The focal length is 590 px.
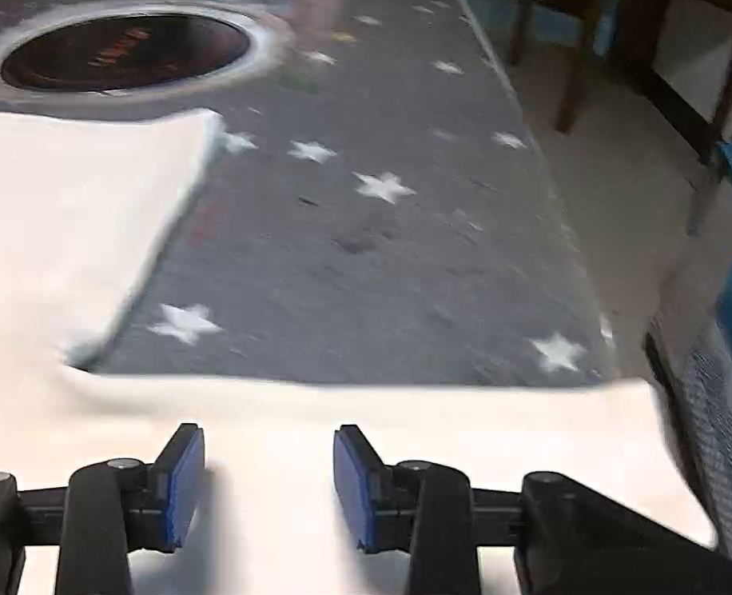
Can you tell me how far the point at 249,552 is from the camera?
159 millimetres

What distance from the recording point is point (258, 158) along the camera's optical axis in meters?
0.330

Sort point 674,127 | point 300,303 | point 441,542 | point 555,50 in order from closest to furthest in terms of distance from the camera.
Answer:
point 441,542 → point 300,303 → point 674,127 → point 555,50

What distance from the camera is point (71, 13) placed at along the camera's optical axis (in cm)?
54.1

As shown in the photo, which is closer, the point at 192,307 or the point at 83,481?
the point at 83,481

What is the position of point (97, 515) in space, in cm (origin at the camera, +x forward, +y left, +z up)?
(7.5, 3.8, -3.2)

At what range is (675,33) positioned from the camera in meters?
2.412

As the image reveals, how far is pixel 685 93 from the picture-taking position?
236.1 centimetres

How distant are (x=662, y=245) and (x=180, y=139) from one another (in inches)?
66.39

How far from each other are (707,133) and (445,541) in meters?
2.679

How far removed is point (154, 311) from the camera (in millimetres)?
228

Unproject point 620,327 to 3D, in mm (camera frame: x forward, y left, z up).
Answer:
(1332, -615, -71)

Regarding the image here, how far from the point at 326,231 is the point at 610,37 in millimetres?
3471

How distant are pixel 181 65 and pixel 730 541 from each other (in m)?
0.987

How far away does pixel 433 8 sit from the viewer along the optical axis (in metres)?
0.679

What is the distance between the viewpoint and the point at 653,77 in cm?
265.2

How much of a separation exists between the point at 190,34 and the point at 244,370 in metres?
0.419

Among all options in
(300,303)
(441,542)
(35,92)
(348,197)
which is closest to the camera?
(441,542)

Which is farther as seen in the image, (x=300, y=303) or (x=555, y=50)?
(x=555, y=50)

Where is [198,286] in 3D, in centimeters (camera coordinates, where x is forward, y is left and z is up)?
(24.4, 7.0, 0.5)

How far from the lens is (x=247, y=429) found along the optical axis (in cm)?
19.0

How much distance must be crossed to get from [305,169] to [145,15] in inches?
14.71

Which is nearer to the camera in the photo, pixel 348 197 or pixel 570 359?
pixel 570 359
